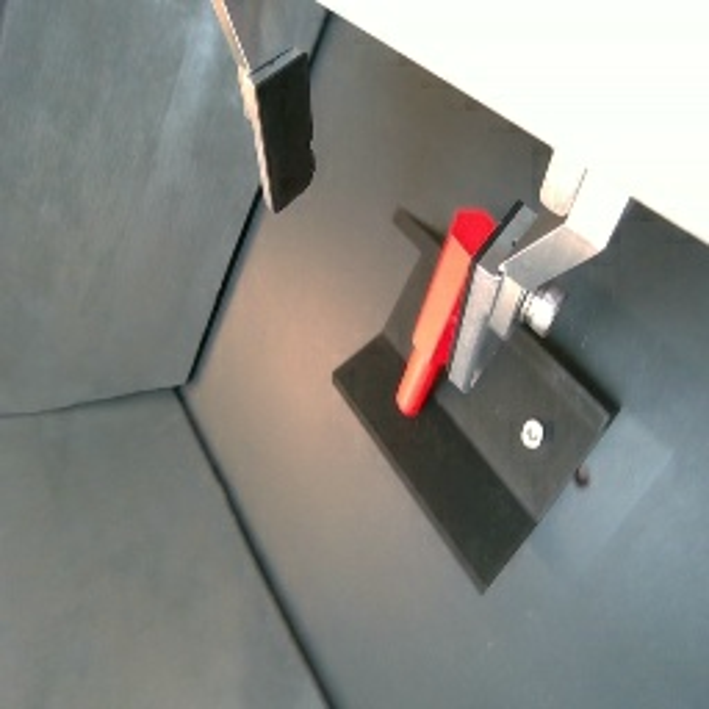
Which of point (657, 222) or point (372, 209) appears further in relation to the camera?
point (372, 209)

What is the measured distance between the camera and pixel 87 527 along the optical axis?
13.99 inches

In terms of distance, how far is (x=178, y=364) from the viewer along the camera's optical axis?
39.1cm

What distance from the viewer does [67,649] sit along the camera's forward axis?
315 millimetres

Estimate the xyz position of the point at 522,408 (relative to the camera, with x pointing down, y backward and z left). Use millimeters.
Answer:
(21, -221, -90)

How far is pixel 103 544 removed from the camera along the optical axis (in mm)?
349

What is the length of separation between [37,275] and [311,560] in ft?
0.970

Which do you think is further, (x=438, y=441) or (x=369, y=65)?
(x=369, y=65)

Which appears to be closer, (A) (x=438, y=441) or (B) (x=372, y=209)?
(A) (x=438, y=441)

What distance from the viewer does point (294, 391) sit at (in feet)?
1.068

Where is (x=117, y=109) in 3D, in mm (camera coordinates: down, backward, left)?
(-140, -326, 174)

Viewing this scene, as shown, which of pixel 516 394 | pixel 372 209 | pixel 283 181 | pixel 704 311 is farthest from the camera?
pixel 372 209

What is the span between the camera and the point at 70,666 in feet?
1.018

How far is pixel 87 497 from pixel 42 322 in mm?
124

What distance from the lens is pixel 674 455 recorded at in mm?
189

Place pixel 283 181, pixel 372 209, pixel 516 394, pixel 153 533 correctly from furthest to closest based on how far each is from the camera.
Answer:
pixel 153 533, pixel 372 209, pixel 516 394, pixel 283 181

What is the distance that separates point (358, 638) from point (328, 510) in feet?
0.215

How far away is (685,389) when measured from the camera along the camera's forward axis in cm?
18.7

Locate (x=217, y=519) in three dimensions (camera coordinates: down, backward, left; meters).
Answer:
(0.102, -0.355, 0.106)

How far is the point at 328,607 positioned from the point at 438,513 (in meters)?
0.129

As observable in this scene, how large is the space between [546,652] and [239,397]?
25.6 centimetres

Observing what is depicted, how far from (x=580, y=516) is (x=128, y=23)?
0.374 meters

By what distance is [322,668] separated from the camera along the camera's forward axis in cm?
30.4
